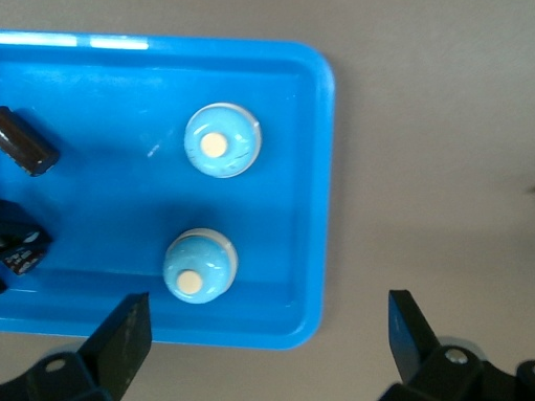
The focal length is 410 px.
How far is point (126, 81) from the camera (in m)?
0.354
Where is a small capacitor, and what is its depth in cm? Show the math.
Pixel: (13, 134)
Edge pixels: (6, 153), (30, 125)
Size in the image = √((30 − 6)² + (153 − 125)²) = 37 px
Physical size ≈ 2.9 cm
Depth = focal length × physical size ÷ size in the image = 410 × 2.9 ÷ 37 = 32.1 cm
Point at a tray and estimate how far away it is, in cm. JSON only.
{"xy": [112, 99], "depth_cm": 35.7}
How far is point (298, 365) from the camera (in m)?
0.389
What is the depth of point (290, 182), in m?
0.361
